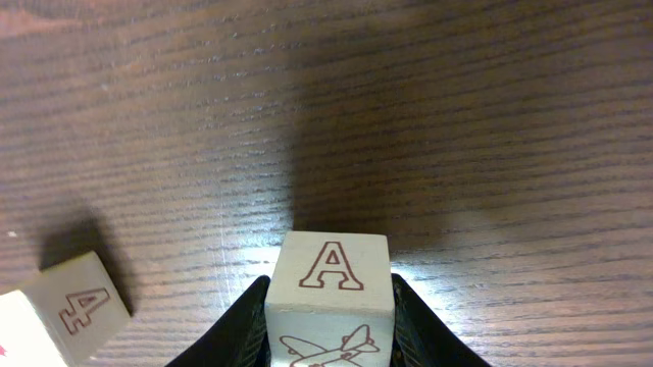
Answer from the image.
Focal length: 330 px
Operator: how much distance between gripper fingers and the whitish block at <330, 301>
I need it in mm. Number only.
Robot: 21
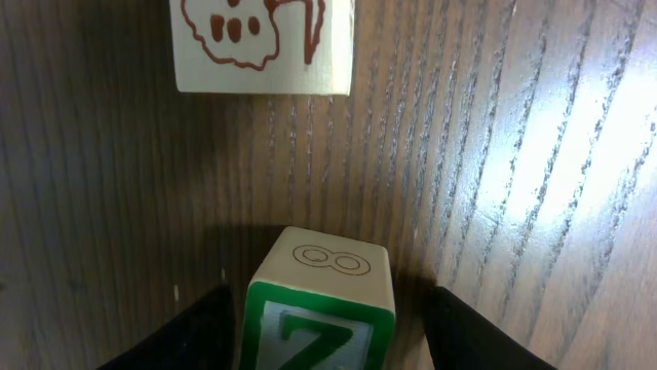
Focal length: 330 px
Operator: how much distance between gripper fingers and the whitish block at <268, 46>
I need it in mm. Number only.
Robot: 70
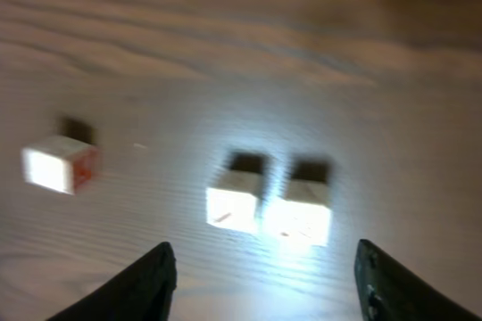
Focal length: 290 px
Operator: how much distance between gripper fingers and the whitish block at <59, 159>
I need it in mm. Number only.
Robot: 179
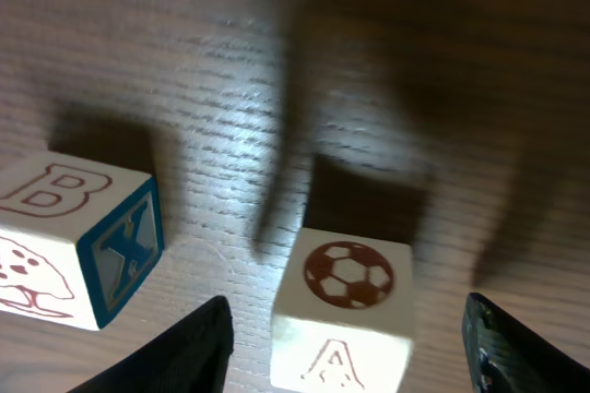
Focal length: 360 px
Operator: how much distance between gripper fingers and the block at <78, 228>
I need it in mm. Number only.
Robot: 65
